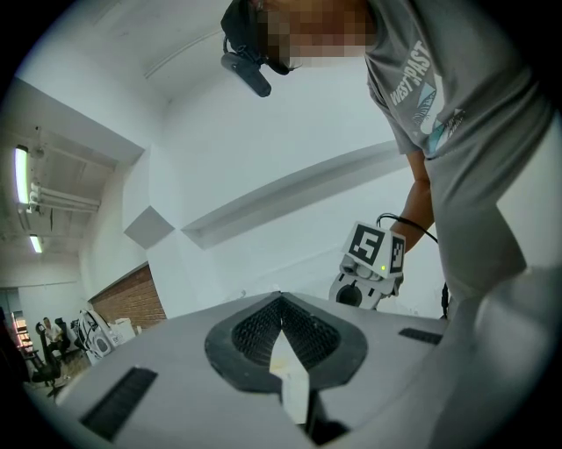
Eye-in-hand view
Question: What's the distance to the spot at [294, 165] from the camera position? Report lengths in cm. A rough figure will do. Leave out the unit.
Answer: 63

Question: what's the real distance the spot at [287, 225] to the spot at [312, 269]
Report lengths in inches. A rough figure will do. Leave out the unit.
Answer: 12

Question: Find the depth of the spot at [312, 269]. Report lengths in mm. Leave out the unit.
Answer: 743

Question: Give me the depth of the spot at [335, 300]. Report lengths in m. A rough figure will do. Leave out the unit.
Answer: 0.22

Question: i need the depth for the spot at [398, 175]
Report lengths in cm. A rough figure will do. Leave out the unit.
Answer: 73

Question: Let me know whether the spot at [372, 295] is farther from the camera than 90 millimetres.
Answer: Yep.

